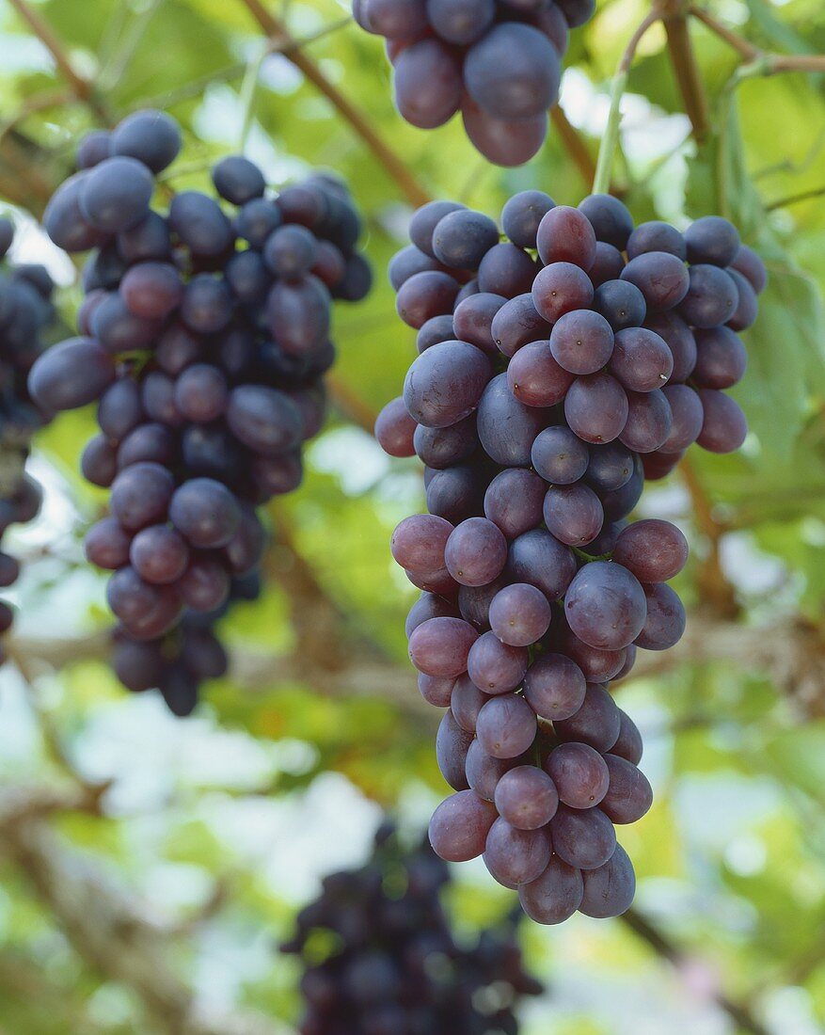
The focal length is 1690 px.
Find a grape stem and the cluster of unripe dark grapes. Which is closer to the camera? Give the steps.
Grape stem: pixel (616, 105), depth ≈ 47.8 cm
Cluster of unripe dark grapes: pixel (552, 511), depth ≈ 41.4 cm
Depths: 41.4 < 47.8
Closer to the camera: cluster of unripe dark grapes
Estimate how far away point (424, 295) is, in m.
0.467
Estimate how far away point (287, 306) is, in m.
0.537
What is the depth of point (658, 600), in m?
0.426
